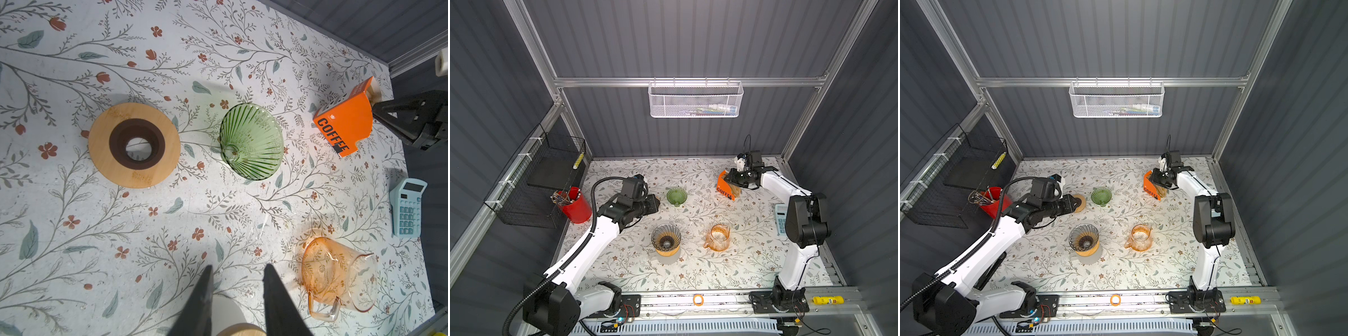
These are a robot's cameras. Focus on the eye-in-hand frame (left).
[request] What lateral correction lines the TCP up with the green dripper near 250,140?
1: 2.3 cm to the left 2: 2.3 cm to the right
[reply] 2: 2.3 cm to the right
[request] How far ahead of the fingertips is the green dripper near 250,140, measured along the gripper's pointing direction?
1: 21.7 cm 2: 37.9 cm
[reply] 1: 21.7 cm
